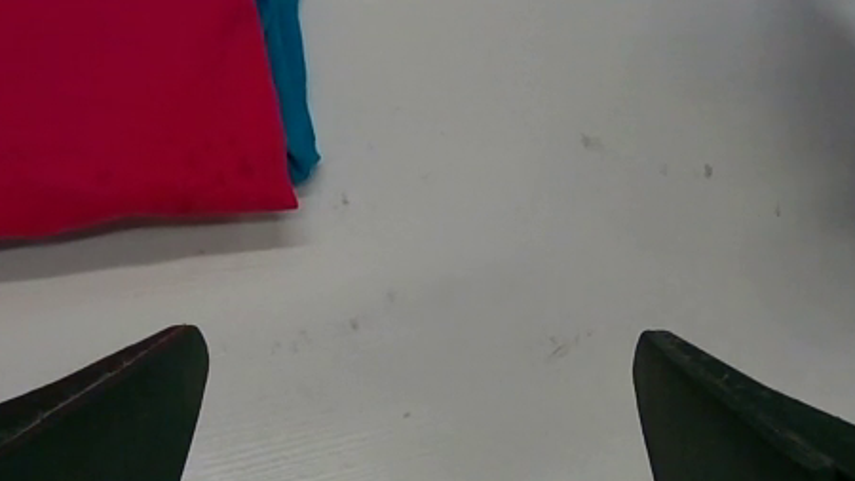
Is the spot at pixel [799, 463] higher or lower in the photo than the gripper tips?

lower

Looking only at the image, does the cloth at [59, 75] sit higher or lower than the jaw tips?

higher

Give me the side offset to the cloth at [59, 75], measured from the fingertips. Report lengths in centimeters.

left: 20.1 centimeters

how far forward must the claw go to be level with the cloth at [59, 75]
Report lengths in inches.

around 9.5 inches

